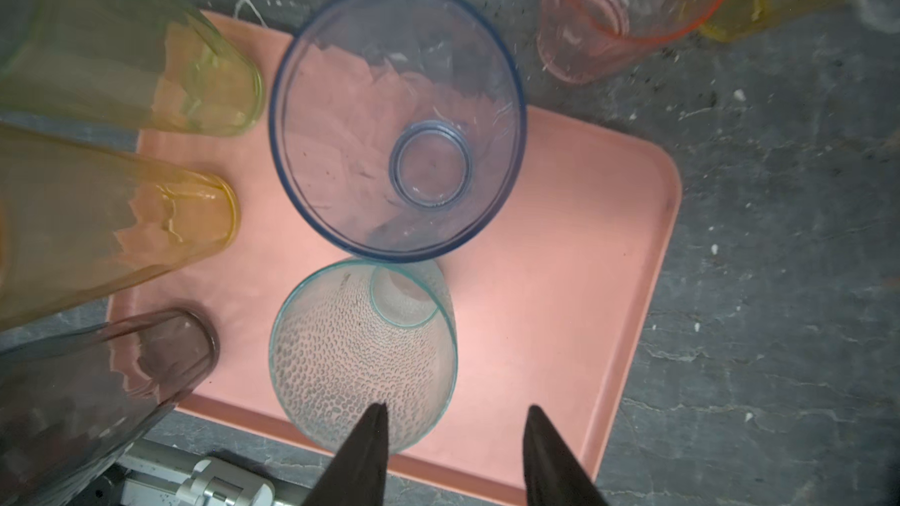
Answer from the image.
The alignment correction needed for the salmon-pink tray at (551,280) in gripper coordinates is 7 centimetres right and 6 centimetres down.
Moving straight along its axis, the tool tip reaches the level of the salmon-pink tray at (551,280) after 15 centimetres.
